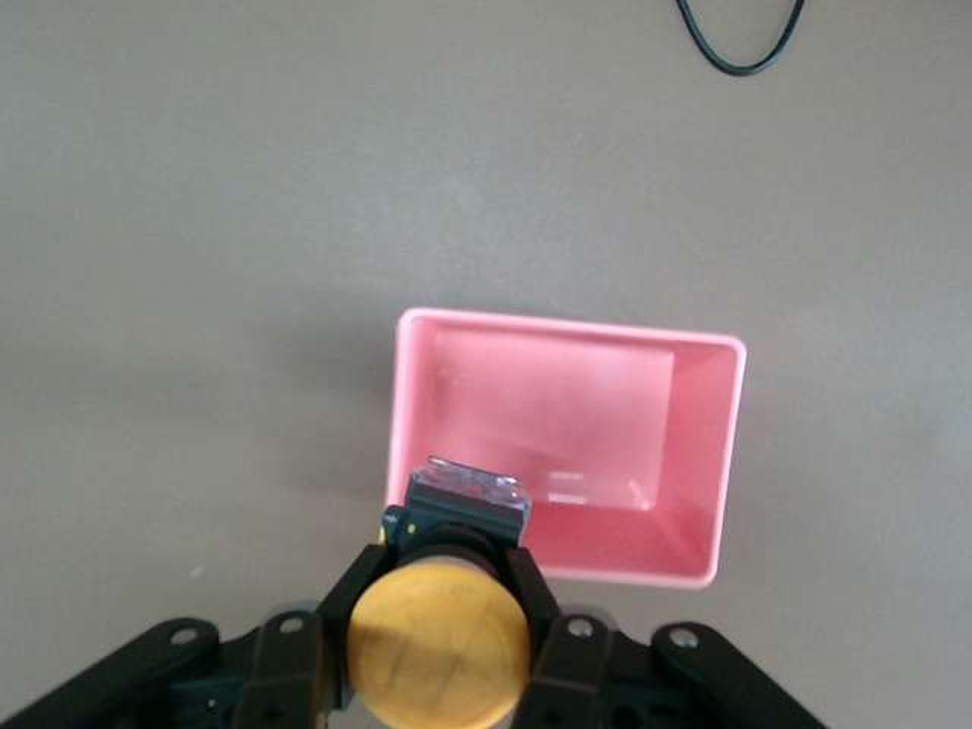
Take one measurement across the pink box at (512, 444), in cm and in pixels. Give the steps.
Real size ≈ 14.4 cm
Edges: (391, 433), (730, 464)
Apparent size = √((730 − 391)² + (464 − 433)²) = 340 px
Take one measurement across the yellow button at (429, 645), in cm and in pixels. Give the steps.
Real size ≈ 3.7 cm
Edges: (348, 645), (529, 645)
Apparent size = 529 − 348 = 181 px
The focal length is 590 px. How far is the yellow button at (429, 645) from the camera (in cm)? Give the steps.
Distance from the camera = focal length × real size ÷ apparent size = 590 × 3.7 ÷ 181 = 12.1 cm
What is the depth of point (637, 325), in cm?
31.1
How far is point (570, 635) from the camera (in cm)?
11.3
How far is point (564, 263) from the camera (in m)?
0.308
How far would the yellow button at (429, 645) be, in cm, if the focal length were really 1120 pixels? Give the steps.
Distance from the camera = focal length × real size ÷ apparent size = 1120 × 3.7 ÷ 181 = 22.9 cm
